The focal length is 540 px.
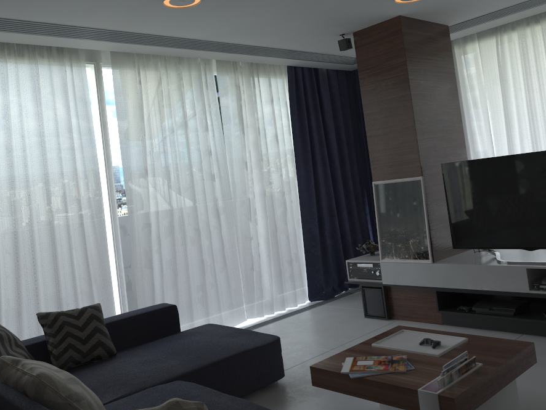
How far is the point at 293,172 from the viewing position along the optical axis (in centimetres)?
585

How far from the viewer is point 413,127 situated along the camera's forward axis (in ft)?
14.7

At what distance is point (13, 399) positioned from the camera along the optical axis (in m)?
2.09

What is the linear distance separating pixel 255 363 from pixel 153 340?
852 millimetres

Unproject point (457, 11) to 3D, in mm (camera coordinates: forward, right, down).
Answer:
(4531, 1566, -1638)

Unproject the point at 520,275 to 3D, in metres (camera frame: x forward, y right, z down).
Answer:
(3.95, 1.75, 0.49)

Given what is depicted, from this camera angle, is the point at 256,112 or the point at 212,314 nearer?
the point at 212,314

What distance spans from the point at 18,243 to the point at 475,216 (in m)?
3.46

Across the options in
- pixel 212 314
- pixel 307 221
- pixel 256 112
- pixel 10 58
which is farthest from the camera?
pixel 307 221

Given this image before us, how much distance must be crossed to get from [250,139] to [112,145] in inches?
57.0

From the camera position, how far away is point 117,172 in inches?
185

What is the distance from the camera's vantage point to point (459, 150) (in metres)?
4.91

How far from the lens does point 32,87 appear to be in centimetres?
403

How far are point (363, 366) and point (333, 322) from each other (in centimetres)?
227

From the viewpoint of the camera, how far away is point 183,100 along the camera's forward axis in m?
4.88

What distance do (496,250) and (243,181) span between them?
235cm

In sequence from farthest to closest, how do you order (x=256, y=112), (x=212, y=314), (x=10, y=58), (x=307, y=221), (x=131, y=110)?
1. (x=307, y=221)
2. (x=256, y=112)
3. (x=212, y=314)
4. (x=131, y=110)
5. (x=10, y=58)

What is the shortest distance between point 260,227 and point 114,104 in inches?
73.6

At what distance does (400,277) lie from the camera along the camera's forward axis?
15.4 feet

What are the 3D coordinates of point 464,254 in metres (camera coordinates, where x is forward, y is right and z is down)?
(4.71, 1.63, 0.41)

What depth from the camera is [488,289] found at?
4134 mm

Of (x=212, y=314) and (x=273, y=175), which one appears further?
(x=273, y=175)

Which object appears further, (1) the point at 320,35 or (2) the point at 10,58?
(1) the point at 320,35
